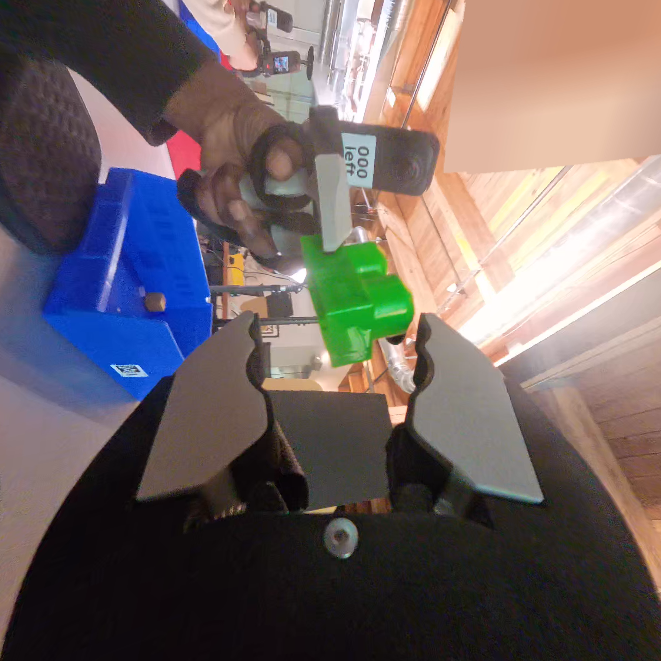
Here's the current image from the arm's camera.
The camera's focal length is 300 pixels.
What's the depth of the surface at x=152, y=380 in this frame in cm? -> 42.1 cm.
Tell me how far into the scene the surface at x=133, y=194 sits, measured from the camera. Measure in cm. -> 38.1 cm, roughly.
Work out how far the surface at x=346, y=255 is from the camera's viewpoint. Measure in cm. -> Roughly 13.4 cm from the viewpoint.
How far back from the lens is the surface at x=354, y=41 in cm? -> Roughly 485.5 cm from the viewpoint.
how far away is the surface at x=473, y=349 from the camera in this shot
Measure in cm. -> About 10.0 cm.
